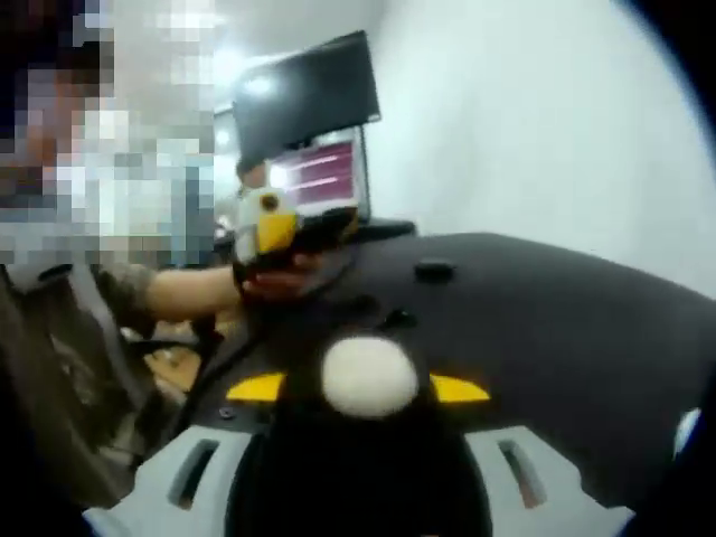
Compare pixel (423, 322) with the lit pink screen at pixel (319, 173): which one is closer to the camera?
pixel (423, 322)
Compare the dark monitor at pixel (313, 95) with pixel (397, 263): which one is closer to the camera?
pixel (397, 263)
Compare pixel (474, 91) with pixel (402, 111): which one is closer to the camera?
pixel (474, 91)
